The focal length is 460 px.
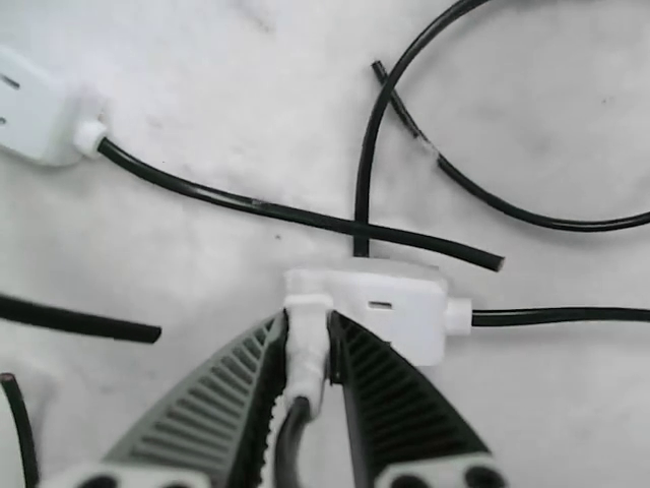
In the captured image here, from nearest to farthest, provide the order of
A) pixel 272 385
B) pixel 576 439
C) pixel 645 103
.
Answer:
pixel 272 385 < pixel 645 103 < pixel 576 439

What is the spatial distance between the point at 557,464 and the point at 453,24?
15.6 centimetres

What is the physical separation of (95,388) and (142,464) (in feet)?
0.371

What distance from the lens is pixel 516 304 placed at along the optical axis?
0.153 meters

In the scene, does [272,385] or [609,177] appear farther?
[609,177]

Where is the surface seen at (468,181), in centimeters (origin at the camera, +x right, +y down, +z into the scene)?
(4.4, -2.0, 14.1)

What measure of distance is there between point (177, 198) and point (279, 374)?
2.87 inches

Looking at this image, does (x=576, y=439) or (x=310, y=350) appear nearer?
(x=310, y=350)

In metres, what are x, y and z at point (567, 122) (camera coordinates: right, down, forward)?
(0.072, -0.037, 0.137)

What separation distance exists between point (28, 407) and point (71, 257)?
0.069 m

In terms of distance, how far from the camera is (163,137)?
0.148m

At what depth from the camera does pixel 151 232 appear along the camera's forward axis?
6.19 inches

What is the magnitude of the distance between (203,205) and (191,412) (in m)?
0.078

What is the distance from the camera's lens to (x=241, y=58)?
0.459ft

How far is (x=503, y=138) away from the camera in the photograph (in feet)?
0.460

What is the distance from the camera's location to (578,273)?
14.9 cm

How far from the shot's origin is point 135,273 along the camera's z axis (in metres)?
0.162

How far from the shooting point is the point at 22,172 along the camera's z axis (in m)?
0.156

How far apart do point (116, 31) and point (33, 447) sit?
164 mm

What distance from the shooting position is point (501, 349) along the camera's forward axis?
158mm

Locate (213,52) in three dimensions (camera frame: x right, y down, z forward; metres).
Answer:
(-0.034, -0.059, 0.140)

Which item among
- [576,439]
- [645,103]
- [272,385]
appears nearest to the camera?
[272,385]
